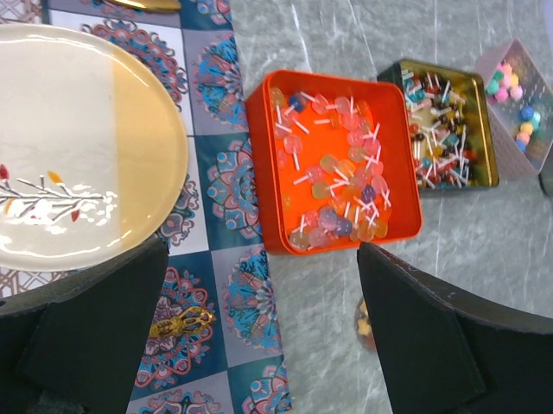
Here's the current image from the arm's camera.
(1) Which is farther from the spot the photo was taken from, the gold tin at (484, 129) or the cream plate at (79, 147)?
Solution: the gold tin
(2) Which is farther from the spot the photo was taken from, the spot at pixel (73, 52) or the spot at pixel (219, 63)?
Solution: the spot at pixel (219, 63)
(3) How far is the spot at pixel (414, 222) away from the cream plate at (79, 147)? Answer in cm. A rough figure will do.
Solution: 36 cm
